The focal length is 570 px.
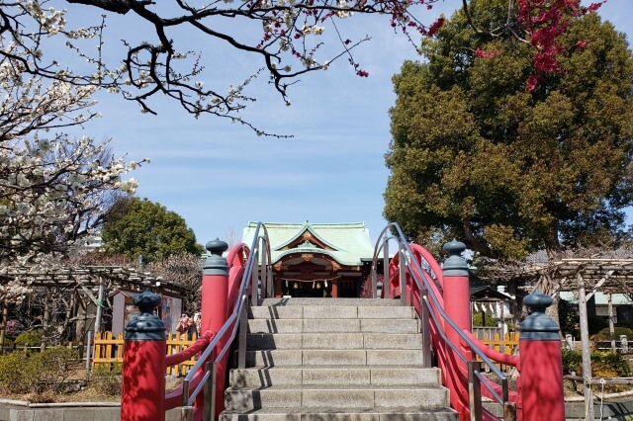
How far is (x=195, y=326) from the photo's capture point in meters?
17.0

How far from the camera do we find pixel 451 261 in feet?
20.0

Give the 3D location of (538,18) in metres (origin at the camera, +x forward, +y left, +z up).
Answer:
(4.56, -1.78, 1.54)

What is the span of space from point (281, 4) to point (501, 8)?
17405mm

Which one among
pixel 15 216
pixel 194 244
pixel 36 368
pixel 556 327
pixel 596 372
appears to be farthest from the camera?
pixel 194 244

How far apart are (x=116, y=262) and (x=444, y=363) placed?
3089 centimetres

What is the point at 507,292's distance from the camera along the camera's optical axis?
73.4ft

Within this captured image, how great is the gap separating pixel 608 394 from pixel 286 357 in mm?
8498

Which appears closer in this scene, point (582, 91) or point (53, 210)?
point (53, 210)

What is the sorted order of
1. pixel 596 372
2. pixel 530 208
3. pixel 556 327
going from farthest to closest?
pixel 530 208, pixel 596 372, pixel 556 327

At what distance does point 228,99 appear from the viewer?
612 centimetres

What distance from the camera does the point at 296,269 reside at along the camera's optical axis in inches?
946

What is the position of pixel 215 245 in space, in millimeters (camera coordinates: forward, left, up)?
(6203, 1103, -382)

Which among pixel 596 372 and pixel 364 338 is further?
pixel 596 372

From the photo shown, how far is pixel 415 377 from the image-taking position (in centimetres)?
604

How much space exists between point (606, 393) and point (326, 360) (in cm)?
857

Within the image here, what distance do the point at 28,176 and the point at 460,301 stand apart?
181 inches

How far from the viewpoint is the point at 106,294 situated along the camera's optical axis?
18.5 meters

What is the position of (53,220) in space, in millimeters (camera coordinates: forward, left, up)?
(6047, 2786, -110)

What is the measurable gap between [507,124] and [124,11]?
1728 centimetres

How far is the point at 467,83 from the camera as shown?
830 inches

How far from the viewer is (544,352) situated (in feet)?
13.4

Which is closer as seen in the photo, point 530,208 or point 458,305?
point 458,305
